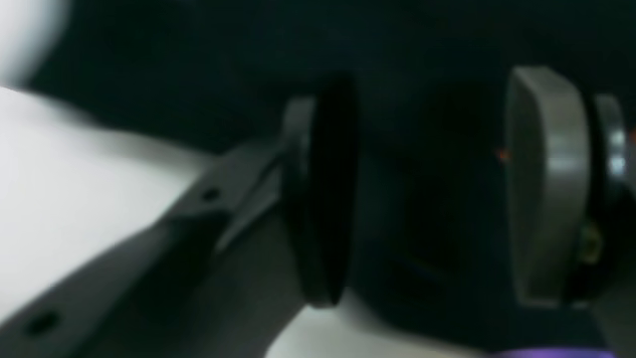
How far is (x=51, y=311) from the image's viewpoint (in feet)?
0.225

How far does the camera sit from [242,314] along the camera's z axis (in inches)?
3.52

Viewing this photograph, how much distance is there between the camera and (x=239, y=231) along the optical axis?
85 mm

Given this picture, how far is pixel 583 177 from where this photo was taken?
0.079 m

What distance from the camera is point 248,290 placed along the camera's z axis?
9.0cm

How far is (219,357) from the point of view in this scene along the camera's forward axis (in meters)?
0.085
